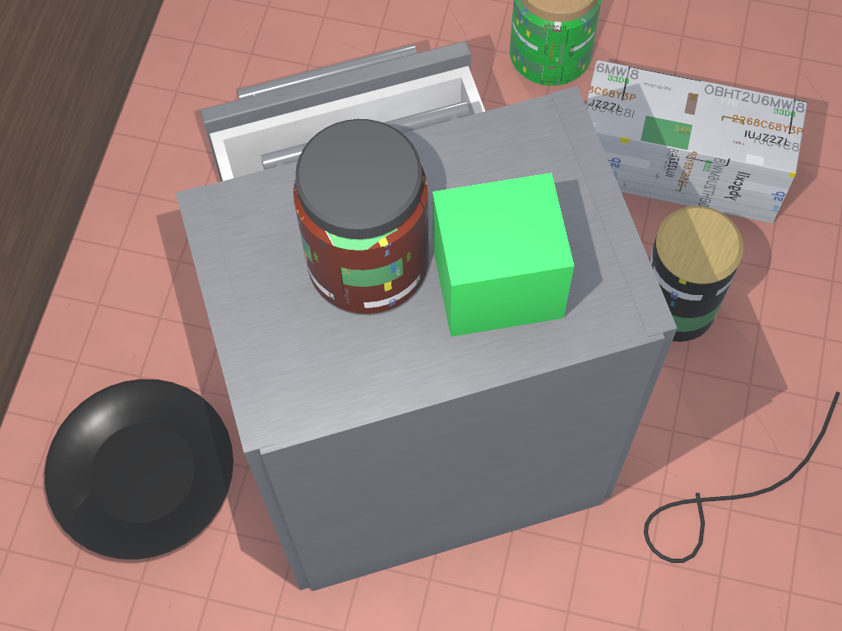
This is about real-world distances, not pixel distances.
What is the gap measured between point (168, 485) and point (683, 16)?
630 millimetres

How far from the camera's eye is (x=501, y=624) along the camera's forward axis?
1.060m

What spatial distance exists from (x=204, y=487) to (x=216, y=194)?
1.119ft

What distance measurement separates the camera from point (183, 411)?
1.120 metres

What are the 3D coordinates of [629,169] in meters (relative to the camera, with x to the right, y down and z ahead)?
(0.176, -0.123, 1.173)

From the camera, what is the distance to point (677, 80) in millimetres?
1153

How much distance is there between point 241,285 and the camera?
80.6 centimetres

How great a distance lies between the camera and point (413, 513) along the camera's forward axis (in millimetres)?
959

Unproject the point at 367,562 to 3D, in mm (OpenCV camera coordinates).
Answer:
(-40, 185, 1042)

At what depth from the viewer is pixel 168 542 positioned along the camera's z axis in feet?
3.521

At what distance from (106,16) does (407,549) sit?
0.852m

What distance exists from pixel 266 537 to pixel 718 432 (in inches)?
14.57

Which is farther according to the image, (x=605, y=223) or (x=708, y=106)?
(x=708, y=106)

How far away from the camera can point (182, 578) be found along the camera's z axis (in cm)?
107.7

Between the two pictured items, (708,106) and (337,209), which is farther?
(708,106)

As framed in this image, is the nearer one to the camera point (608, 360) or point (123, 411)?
point (608, 360)

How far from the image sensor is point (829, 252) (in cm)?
118.4
